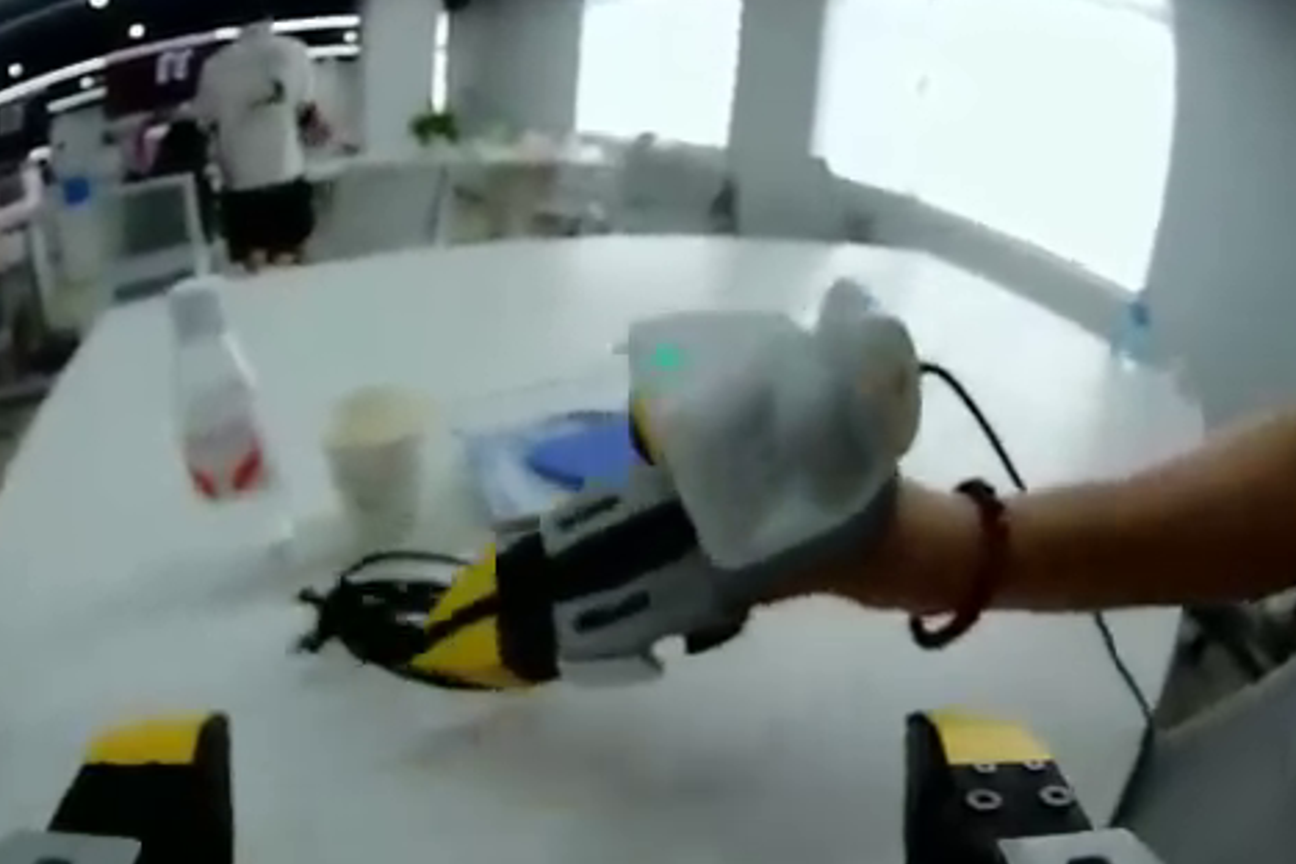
What length does the paper cup located at (378, 433) have? (Unit: cm)
9.5 cm
